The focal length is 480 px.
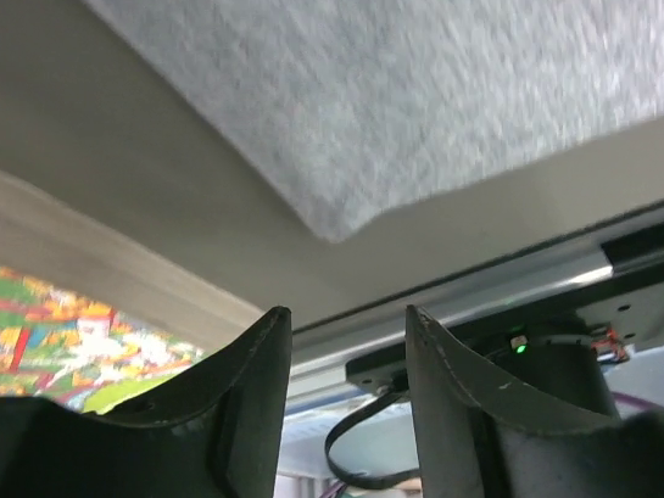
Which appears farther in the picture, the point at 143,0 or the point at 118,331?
the point at 118,331

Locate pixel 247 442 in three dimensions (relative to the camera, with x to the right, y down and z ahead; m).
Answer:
(-0.016, 0.038, 0.092)

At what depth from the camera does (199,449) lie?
0.064 m

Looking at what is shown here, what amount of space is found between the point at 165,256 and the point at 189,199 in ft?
0.113

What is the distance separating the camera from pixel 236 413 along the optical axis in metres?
0.084

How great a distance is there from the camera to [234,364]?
0.098 meters

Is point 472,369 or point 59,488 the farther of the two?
point 472,369

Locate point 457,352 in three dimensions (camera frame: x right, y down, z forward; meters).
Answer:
(0.028, 0.023, 0.104)

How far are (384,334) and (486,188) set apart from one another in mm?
117

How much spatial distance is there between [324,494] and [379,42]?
1.740ft

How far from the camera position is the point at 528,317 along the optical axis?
23.5 centimetres

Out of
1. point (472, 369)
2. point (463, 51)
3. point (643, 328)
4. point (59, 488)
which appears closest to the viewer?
point (59, 488)

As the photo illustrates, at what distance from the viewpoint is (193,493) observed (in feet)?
0.203

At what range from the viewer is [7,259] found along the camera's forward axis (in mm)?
131

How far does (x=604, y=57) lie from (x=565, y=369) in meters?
0.154

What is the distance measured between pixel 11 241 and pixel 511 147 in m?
0.147

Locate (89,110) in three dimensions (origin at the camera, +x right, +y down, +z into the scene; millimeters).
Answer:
(-62, -35, 123)

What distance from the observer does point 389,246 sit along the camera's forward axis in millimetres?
184

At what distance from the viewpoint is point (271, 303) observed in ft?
0.700

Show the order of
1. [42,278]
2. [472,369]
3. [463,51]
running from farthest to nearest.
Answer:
[42,278] > [463,51] > [472,369]

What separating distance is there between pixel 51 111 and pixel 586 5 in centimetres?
13.3

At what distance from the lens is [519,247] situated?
7.53 inches

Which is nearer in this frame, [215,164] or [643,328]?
[215,164]
